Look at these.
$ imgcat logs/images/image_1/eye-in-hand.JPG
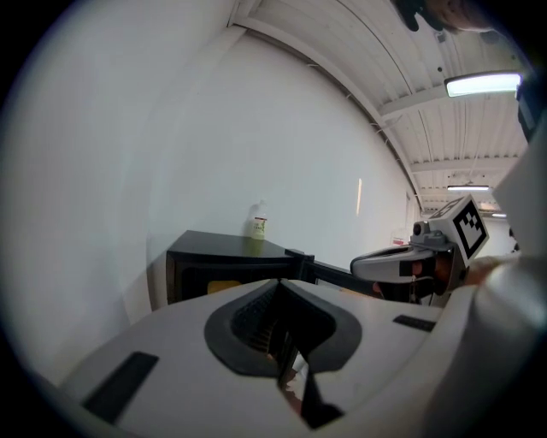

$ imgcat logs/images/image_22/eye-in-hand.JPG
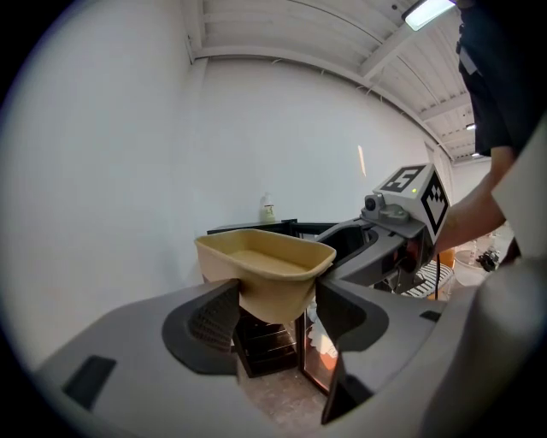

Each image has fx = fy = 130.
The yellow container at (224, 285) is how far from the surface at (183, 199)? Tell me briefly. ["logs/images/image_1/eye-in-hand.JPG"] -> approx 0.405 metres
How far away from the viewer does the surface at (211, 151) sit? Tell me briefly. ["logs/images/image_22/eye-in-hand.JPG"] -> About 0.791 metres.
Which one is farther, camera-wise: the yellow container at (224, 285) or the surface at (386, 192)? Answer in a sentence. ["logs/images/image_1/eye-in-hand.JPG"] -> That would be the surface at (386, 192).
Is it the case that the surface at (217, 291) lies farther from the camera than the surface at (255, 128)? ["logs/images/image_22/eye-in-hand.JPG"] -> No
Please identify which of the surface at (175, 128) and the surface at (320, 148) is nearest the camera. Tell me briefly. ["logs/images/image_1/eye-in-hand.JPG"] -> The surface at (175, 128).
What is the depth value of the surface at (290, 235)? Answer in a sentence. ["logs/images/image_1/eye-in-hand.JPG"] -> The depth is 0.787 metres.
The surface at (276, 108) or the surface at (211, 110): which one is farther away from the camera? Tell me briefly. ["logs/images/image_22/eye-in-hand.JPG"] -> The surface at (276, 108), I'd say.
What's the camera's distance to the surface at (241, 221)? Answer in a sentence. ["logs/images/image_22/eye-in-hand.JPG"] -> I'd estimate 0.859 metres.
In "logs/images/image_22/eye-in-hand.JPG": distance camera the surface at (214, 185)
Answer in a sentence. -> The camera is 0.806 metres from the surface at (214, 185).
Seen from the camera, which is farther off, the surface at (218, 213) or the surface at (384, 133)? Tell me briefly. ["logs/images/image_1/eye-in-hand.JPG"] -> Farther: the surface at (384, 133)
